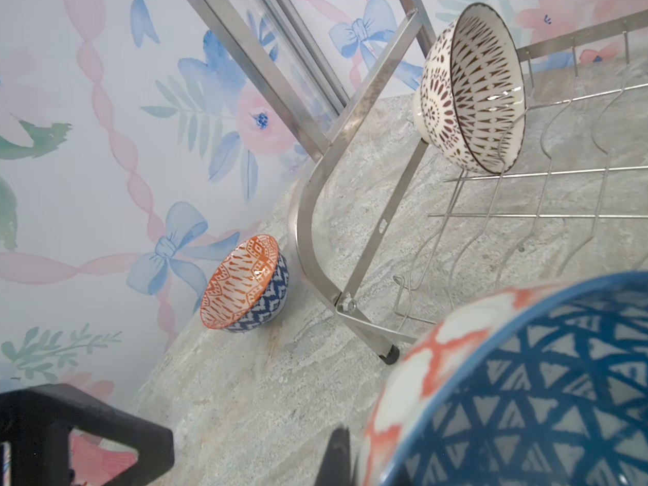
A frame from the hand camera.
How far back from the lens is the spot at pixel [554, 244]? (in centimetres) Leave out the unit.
25.2
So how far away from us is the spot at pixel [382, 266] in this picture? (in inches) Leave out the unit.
14.1
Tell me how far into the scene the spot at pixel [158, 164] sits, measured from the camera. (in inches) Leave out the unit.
21.2
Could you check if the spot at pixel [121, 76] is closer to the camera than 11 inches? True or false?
False.
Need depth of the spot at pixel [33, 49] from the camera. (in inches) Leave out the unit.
17.5
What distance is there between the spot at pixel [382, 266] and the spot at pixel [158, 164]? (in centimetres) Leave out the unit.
37.3
